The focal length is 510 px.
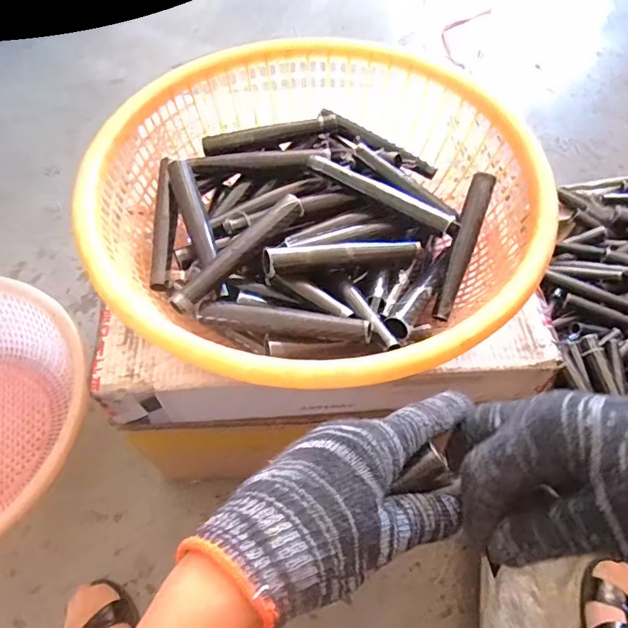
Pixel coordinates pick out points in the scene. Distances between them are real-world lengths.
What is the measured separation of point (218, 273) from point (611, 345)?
602mm

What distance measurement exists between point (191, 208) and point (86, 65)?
1.020 meters

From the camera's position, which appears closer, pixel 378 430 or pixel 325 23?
pixel 378 430

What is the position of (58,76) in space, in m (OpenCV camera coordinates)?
(-0.619, -0.574, 1.229)

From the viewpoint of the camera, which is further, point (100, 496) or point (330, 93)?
point (100, 496)

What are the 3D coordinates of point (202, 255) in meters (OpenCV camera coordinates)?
(-0.102, -0.054, 0.468)

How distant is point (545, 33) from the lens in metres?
1.280

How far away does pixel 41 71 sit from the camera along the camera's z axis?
1.229 metres

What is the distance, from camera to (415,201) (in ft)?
1.606

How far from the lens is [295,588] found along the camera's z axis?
7.82 inches

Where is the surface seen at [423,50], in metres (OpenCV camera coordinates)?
(0.271, -0.654, 1.261)

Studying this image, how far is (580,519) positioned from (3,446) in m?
0.775

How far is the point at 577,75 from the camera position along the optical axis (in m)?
1.197

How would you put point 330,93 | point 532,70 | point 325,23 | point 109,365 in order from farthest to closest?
point 325,23
point 532,70
point 330,93
point 109,365

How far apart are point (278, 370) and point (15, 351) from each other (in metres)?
0.641

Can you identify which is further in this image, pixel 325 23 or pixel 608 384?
pixel 325 23

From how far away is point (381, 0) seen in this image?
134.4cm

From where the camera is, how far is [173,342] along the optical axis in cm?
35.3

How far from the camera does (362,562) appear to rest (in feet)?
0.720

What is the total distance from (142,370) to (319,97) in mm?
361

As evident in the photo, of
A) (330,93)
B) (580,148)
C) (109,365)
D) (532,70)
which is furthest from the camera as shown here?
(532,70)

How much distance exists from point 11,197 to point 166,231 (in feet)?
2.323

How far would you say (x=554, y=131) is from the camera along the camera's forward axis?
1106mm
